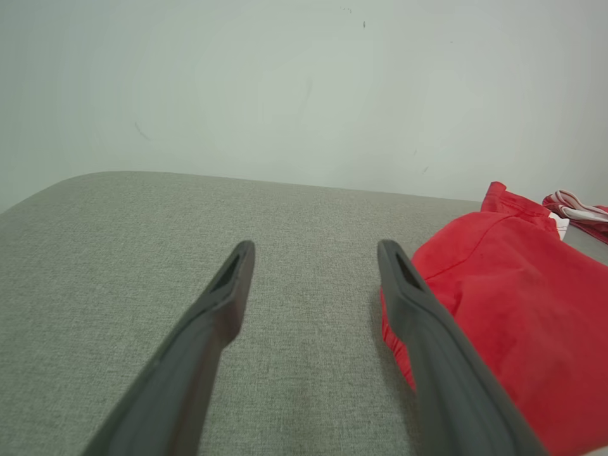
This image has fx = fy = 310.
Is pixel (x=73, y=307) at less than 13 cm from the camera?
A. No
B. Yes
A. No
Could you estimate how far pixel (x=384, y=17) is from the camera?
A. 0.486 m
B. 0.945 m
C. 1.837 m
A. 0.486 m
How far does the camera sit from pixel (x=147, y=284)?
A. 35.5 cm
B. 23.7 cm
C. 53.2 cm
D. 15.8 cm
B. 23.7 cm
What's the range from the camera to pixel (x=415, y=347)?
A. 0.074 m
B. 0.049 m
A. 0.074 m
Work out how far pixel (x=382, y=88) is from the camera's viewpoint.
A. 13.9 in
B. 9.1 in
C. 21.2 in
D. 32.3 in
C. 21.2 in
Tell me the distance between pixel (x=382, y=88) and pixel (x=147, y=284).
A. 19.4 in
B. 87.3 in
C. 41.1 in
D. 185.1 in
A. 19.4 in
